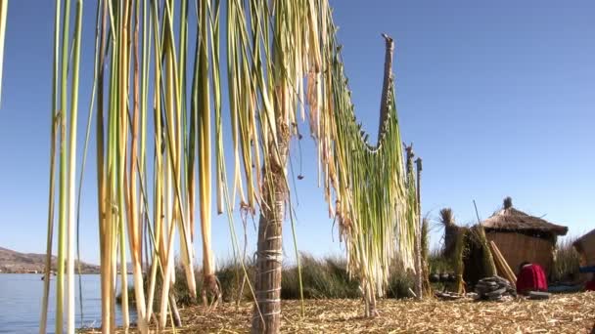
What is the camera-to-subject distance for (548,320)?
514 cm

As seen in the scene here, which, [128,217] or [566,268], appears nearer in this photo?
[128,217]

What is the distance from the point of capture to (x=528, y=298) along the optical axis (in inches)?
320

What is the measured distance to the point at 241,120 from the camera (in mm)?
1038

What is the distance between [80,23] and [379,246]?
395 cm

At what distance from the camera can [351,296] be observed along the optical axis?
1031 centimetres

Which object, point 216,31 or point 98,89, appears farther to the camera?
point 216,31

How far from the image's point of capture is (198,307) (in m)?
6.91

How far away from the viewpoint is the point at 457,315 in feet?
18.4

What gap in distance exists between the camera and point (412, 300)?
27.2 ft

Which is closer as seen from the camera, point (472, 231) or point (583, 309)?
point (583, 309)

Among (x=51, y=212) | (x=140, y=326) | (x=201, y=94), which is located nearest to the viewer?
(x=51, y=212)

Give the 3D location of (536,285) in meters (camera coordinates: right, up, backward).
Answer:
(3.62, -1.80, -8.88)

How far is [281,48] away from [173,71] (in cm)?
61

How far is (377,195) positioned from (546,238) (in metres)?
10.6

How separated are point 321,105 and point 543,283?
8327 millimetres

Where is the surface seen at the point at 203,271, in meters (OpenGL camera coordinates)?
(-0.14, -0.16, -0.88)

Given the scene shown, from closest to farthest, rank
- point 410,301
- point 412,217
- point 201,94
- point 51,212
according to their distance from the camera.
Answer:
point 51,212 → point 201,94 → point 412,217 → point 410,301

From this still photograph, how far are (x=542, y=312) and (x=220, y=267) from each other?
6.75 metres

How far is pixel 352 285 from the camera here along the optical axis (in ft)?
34.6

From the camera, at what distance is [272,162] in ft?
7.69

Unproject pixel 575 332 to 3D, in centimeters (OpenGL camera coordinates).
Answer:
(213, -127, -449)

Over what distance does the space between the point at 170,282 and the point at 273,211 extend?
23 cm
